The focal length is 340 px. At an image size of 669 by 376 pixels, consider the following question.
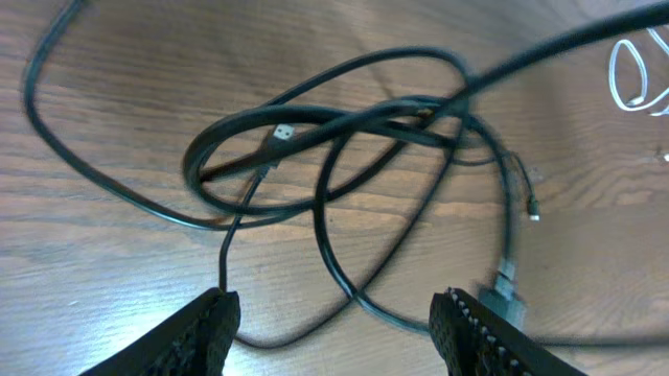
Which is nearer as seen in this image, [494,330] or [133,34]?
[494,330]

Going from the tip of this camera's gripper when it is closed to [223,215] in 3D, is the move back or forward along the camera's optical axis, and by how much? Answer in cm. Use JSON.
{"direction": "forward", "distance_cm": 13.6}

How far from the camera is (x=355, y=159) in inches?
11.09

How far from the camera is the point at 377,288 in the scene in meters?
0.292

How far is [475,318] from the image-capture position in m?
0.078

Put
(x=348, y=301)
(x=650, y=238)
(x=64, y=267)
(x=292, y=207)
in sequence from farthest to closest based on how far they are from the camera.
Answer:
(x=650, y=238) > (x=348, y=301) > (x=292, y=207) > (x=64, y=267)

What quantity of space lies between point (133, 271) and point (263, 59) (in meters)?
0.166

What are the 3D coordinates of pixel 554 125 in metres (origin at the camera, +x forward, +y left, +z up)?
(0.419, -0.271, 0.078)

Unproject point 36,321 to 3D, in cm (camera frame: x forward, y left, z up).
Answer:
(18.4, 16.5, -7.3)

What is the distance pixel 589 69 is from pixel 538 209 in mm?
222

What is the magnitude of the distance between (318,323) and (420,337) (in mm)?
110

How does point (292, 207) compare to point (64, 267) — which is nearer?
point (64, 267)

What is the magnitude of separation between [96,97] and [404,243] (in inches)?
9.86

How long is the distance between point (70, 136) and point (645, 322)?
76.9 cm

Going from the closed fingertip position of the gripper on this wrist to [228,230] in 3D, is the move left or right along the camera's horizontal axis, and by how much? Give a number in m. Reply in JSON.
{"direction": "left", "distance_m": 0.073}

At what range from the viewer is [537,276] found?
402mm

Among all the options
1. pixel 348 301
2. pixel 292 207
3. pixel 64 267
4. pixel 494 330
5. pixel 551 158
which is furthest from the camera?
pixel 551 158

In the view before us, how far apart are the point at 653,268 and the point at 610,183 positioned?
0.654 feet

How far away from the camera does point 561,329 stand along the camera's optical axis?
0.426 m

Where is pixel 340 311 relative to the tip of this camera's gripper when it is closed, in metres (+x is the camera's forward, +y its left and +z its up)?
(0.179, -0.004, -0.066)

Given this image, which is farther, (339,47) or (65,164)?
(339,47)

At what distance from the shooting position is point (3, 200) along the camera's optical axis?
0.584 ft

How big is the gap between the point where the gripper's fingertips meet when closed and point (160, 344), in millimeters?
45

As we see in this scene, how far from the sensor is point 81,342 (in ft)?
0.634

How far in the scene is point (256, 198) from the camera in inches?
9.53

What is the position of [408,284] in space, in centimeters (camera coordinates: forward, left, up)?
(30.7, -6.5, -8.7)

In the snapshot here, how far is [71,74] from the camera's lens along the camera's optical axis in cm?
19.2
